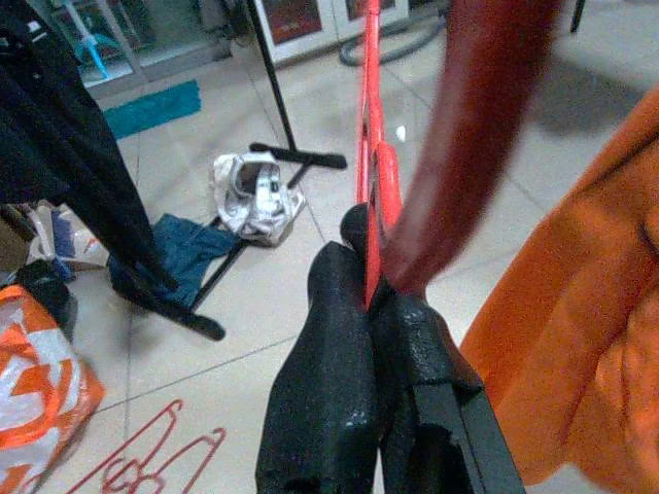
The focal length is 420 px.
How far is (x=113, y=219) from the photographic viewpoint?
0.813m

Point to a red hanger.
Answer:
(374,154)

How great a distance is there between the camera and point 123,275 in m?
1.069

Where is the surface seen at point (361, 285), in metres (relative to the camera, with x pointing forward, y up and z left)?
(0.083, -0.008, -0.006)

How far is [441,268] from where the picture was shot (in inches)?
2.66

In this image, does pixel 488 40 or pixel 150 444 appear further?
pixel 150 444

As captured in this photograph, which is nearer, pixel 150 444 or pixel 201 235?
pixel 150 444

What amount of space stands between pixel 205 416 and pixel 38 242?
29.86 inches

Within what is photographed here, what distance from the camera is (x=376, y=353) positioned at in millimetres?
72

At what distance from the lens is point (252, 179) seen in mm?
1183

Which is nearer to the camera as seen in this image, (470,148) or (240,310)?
(470,148)

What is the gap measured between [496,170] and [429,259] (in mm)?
17

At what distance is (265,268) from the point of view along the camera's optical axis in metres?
1.086

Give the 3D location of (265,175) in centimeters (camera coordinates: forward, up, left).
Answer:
(116.6, 19.9, 18.5)

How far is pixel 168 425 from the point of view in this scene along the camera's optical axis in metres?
0.870

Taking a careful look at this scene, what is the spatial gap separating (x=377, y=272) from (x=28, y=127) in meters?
0.729

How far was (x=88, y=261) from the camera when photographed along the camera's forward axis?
1221 millimetres

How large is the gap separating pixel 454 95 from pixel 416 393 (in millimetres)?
44
